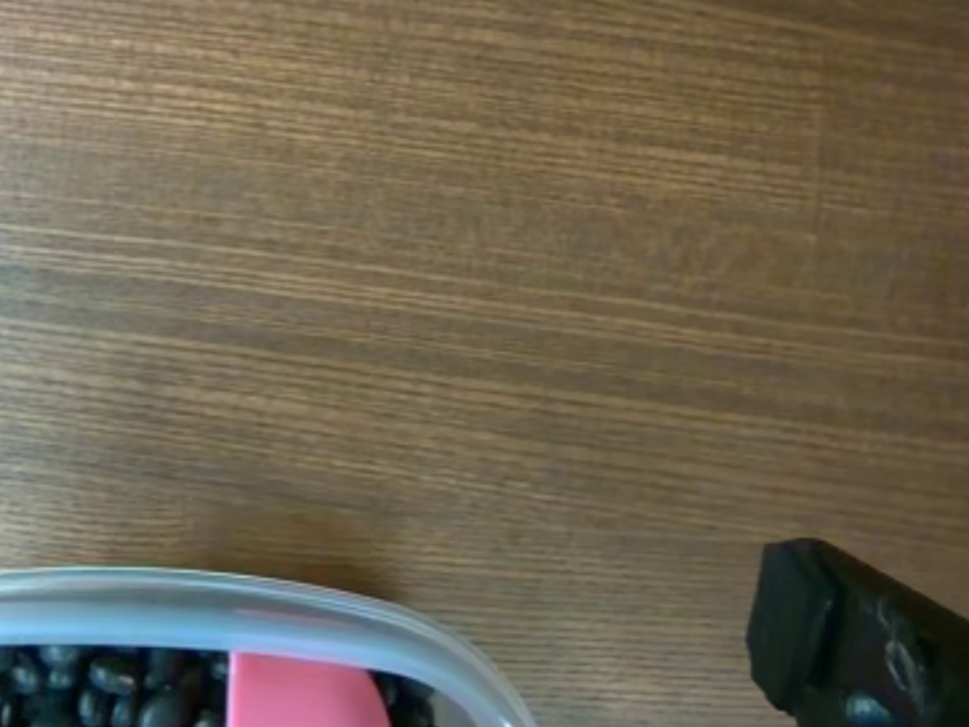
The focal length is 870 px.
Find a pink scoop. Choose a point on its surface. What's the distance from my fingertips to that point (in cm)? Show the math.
Where the fingertips would meet: at (359, 579), depth ~ 9.5 cm
Pink scoop: at (302, 701), depth ~ 17.2 cm
Ahead = object depth - fingertip depth = 17.2 - 9.5 = 7.7 cm
Right of the fingertips ~ -1.2 cm
Down from the fingertips ~ 5.3 cm
Distance = sqrt(ahead**2 + right**2 + down**2) = sqrt(7.7**2 + (-1.2)**2 + 5.3**2) = 9.4 cm
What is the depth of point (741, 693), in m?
0.242
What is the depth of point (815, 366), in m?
0.251
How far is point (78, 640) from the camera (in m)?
0.163
